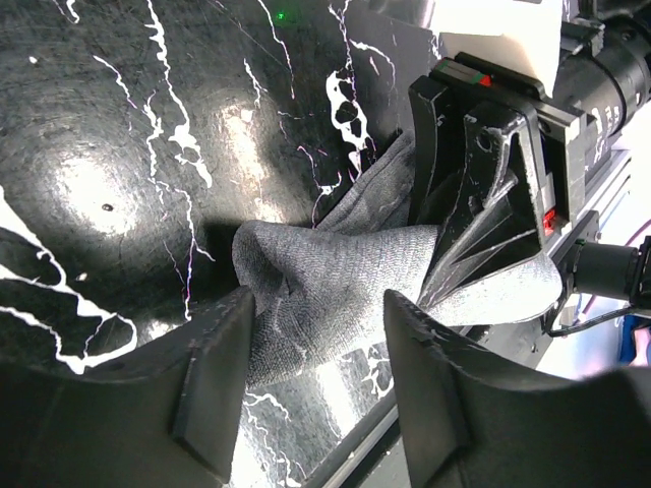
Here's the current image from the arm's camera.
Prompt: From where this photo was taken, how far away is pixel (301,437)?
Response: The estimated depth of pixel (301,437) from the camera is 0.220m.

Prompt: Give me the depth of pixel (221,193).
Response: The camera sees pixel (221,193) at a depth of 0.170m.

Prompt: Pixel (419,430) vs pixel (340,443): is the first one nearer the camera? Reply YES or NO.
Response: YES

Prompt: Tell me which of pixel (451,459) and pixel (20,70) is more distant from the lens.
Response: Of the pair pixel (451,459) and pixel (20,70), the one farther out is pixel (20,70).

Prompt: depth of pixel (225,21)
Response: Relative to the camera, pixel (225,21) sits at a depth of 0.161m.

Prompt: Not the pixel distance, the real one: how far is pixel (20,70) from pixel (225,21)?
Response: The real-world distance between pixel (20,70) and pixel (225,21) is approximately 0.077m.

